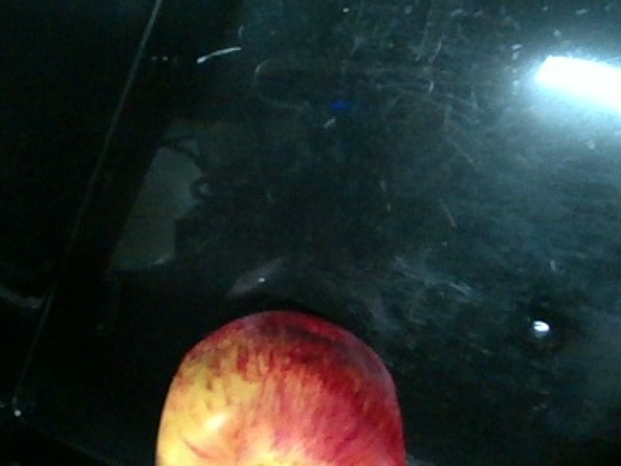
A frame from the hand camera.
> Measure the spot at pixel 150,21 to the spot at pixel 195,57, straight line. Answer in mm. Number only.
17
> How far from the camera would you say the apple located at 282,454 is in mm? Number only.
156
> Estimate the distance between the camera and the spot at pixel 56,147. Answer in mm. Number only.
178
